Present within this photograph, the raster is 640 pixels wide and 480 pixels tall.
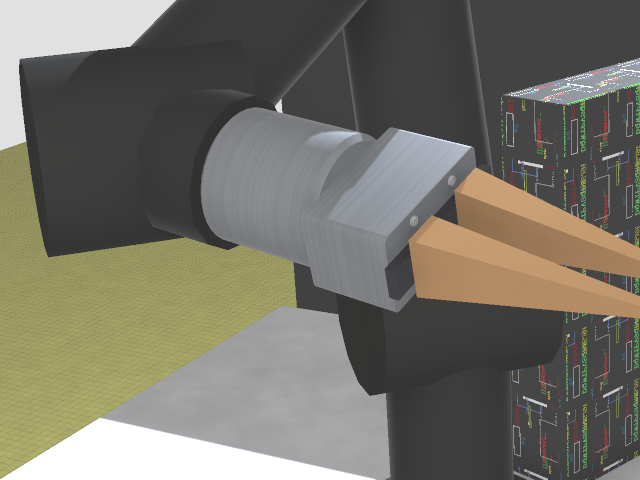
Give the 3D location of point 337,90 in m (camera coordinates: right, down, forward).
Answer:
(0.017, -0.147, 1.364)

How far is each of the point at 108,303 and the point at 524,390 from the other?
3320 millimetres

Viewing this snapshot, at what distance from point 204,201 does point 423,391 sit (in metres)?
0.24

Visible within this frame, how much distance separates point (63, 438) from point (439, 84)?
2666mm

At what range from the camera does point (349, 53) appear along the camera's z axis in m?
0.87

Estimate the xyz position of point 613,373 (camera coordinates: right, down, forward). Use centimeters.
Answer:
(21.5, 9.8, 101.7)

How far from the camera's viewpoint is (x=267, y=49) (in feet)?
2.50

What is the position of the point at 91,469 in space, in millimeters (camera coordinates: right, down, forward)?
(-181, 181, 1098)

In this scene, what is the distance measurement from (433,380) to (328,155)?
0.24 metres

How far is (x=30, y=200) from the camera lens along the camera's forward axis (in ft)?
17.79

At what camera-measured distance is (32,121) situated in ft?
2.31

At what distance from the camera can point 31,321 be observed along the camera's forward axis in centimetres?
413.5

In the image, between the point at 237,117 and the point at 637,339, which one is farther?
the point at 637,339

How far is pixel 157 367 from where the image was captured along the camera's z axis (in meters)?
3.73

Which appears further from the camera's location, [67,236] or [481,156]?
[481,156]

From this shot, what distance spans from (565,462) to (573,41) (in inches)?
15.83

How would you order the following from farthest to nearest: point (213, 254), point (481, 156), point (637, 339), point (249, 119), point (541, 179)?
point (213, 254) → point (637, 339) → point (541, 179) → point (481, 156) → point (249, 119)

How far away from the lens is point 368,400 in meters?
1.19

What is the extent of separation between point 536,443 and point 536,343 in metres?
0.19

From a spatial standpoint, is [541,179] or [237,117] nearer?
[237,117]

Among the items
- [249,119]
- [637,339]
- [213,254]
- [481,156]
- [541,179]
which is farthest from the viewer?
[213,254]

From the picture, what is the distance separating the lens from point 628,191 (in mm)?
985

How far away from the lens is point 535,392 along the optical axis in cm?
101.0
